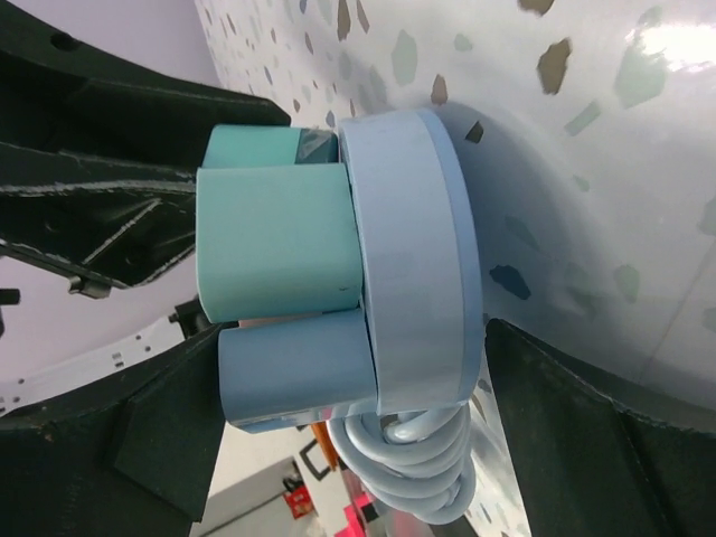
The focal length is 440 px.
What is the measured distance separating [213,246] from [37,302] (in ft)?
2.366

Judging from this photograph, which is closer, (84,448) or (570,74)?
(84,448)

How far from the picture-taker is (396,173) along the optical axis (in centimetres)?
10.7

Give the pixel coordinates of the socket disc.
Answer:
[414,257]

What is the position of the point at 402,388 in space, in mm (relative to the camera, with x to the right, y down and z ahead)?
(9, 29, 111)

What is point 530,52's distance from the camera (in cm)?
10.3

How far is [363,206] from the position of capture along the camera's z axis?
0.337 ft

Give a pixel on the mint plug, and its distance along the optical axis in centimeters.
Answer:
(274,241), 10.7 centimeters

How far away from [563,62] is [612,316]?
6.3 centimetres

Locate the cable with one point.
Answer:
(414, 476)

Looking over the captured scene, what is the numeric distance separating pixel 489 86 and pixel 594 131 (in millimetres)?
36

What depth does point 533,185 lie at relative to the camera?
0.120 meters

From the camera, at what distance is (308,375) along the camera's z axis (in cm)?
10.8

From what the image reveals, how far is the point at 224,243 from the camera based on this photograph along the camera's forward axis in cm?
10.6

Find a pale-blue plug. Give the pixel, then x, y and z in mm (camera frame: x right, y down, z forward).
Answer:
[297, 364], at (-17, 22, 109)

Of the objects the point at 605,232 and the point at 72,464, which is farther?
the point at 605,232

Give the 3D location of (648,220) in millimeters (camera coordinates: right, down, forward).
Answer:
(60, -12, 92)

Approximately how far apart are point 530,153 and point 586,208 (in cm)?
2.1

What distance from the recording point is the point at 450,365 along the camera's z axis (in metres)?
0.108

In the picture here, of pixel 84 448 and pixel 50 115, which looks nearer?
pixel 84 448

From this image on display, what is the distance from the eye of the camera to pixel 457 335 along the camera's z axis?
0.345 ft
